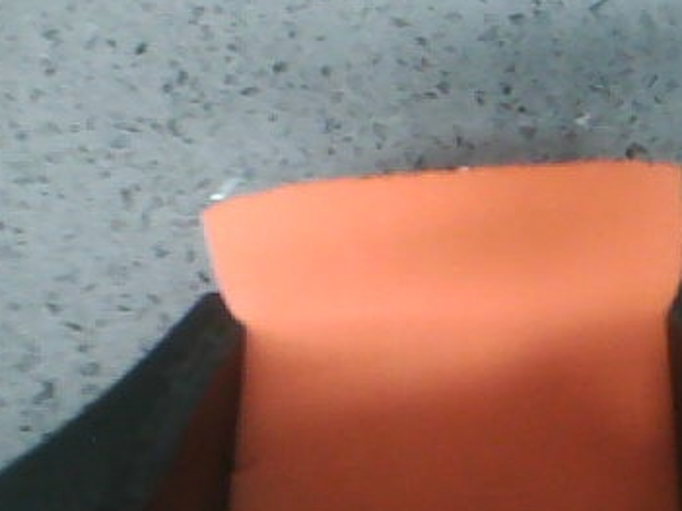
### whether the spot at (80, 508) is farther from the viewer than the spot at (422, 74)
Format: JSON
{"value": false}

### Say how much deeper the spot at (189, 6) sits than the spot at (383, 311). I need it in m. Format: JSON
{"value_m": 0.077}

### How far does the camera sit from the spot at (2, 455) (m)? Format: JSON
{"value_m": 0.175}

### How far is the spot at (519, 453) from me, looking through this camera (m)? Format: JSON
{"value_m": 0.107}

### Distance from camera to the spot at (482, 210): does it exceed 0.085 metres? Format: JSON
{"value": true}

